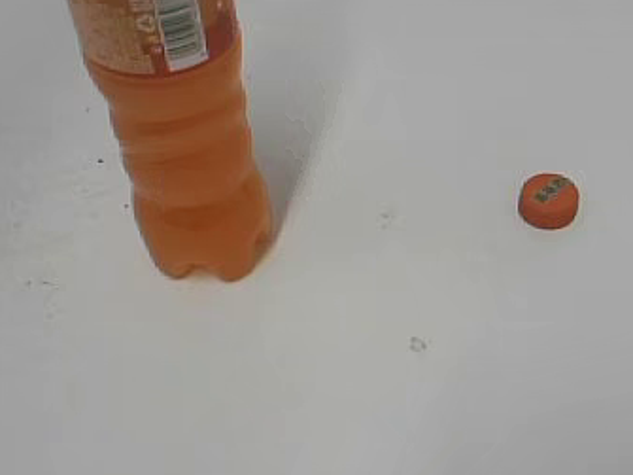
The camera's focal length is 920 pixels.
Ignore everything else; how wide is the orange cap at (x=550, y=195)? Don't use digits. three centimetres
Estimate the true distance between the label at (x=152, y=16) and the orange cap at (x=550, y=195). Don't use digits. twenty-one centimetres
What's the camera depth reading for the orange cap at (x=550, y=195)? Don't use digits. forty-six centimetres
